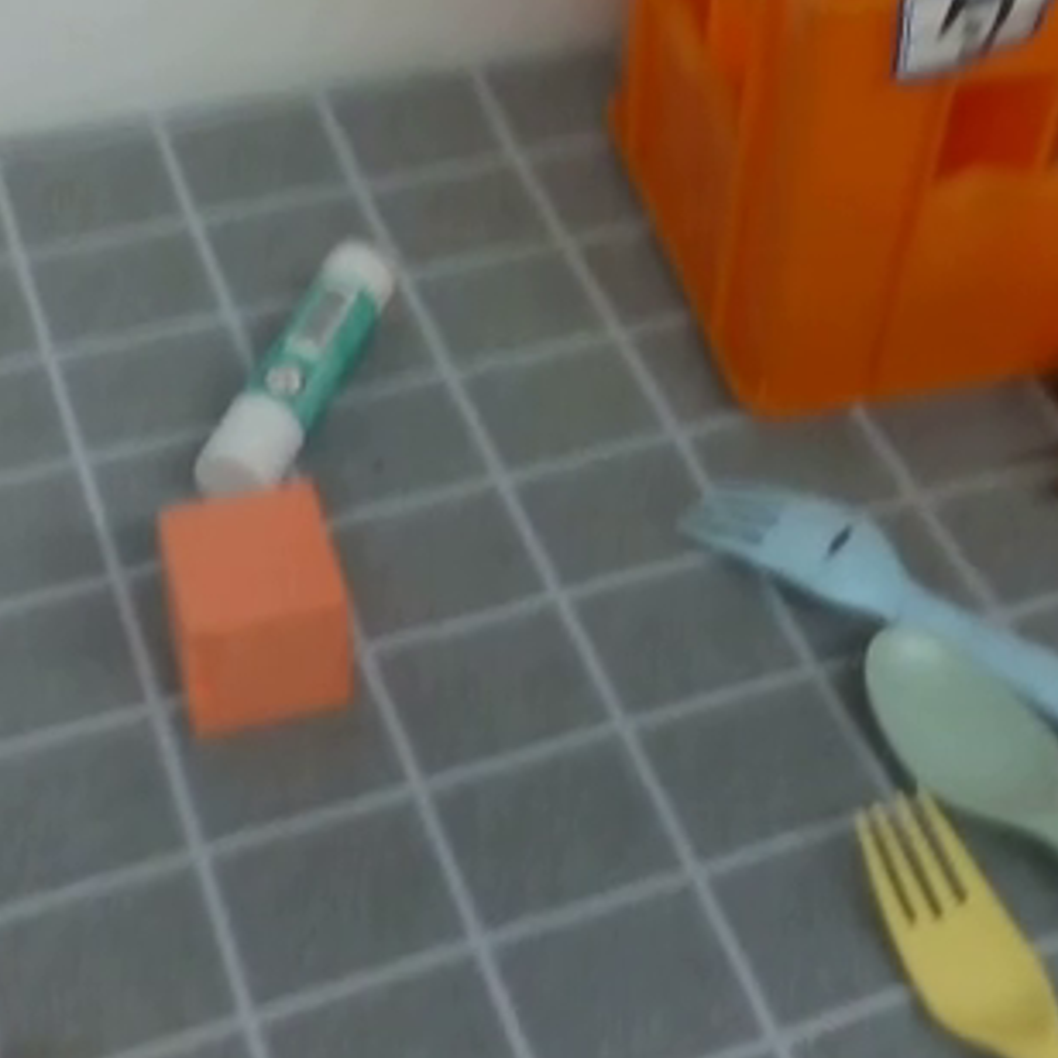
Would you say the orange block at [252, 571] is wider than 0.025 meters?
Yes
How far is the orange block at [252, 571] from me, looking through this camera?
0.464 meters
